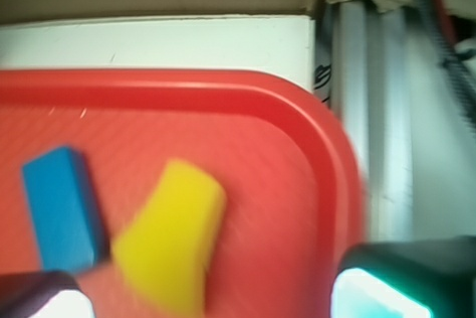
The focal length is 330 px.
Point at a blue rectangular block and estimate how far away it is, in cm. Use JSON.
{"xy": [64, 210], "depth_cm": 15.9}
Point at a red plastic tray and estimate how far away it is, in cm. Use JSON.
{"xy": [276, 150], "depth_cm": 16.2}
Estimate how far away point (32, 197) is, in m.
0.16
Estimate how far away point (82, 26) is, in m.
0.20
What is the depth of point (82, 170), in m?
0.17
